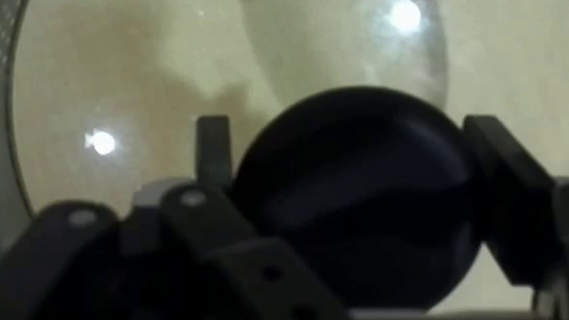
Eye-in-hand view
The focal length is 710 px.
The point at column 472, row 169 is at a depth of 149 mm.
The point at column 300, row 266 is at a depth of 100 mm.
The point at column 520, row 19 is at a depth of 315 mm.
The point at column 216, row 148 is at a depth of 145 mm.
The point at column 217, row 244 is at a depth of 111 mm.
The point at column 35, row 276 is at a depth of 100 mm.
